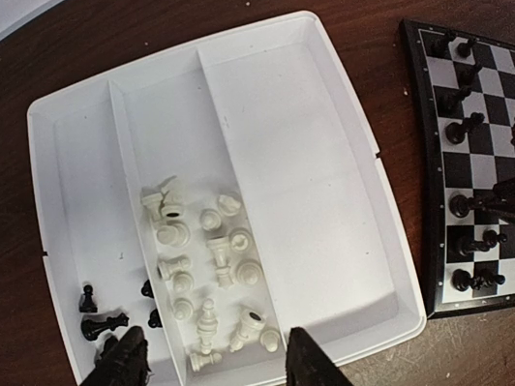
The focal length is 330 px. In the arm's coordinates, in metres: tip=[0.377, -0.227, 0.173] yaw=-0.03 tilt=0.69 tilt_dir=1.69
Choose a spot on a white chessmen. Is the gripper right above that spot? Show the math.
White chessmen: pixel (197, 361)
Spot straight below the gripper: (240, 292)
Gap right in the picture ≈ -0.031 m
Gap up in the picture ≈ -0.056 m
Picture right, in the arm's axes = (cos(yaw), sin(yaw)) = (cos(-0.03), sin(-0.03)) = (1.000, -0.030)
Picture up, in the arm's axes = (-sin(yaw), cos(yaw)) = (0.030, 1.000)
Move = gap right × picture right + gap up × picture up = -0.031 × (1.000, -0.030) + (-0.056) × (0.030, 1.000) = (-0.033, -0.055) m
Goal = tip + move = (0.377, -0.227) + (-0.033, -0.055) = (0.344, -0.282) m
Distance to move = √((-0.033)² + (-0.055)²) = 0.064 m
Lined up (within 0.02 m)? 0.064 ≥ 0.02, so no
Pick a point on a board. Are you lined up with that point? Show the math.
Board: pixel (467, 169)
Spot straight below the gripper: (240, 292)
Gap right in the picture ≈ 0.202 m
Gap up in the picture ≈ 0.090 m
Picture right, in the arm's axes = (cos(yaw), sin(yaw)) = (cos(-0.03), sin(-0.03)) = (1.000, -0.030)
Picture up, in the arm's axes = (-sin(yaw), cos(yaw)) = (0.030, 1.000)
Move = gap right × picture right + gap up × picture up = 0.202 × (1.000, -0.030) + 0.090 × (0.030, 1.000) = (0.205, 0.084) m
Goal = tip + move = (0.377, -0.227) + (0.205, 0.084) = (0.582, -0.143) m
Distance to move = √(0.205² + 0.084²) = 0.222 m
Lined up (within 0.02 m)? 0.222 ≥ 0.02, so no
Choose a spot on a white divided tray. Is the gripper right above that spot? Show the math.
White divided tray: pixel (247, 111)
Spot straight below the gripper: (240, 292)
Gap right in the picture ≈ 0.008 m
Gap up in the picture ≈ 0.148 m
Picture right, in the arm's axes = (cos(yaw), sin(yaw)) = (cos(-0.03), sin(-0.03)) = (1.000, -0.030)
Picture up, in the arm's axes = (-sin(yaw), cos(yaw)) = (0.030, 1.000)
Move = gap right × picture right + gap up × picture up = 0.008 × (1.000, -0.030) + 0.148 × (0.030, 1.000) = (0.012, 0.148) m
Goal = tip + move = (0.377, -0.227) + (0.012, 0.148) = (0.389, -0.079) m
Distance to move = √(0.012² + 0.148²) = 0.148 m
Lined up (within 0.02 m)? 0.148 ≥ 0.02, so no
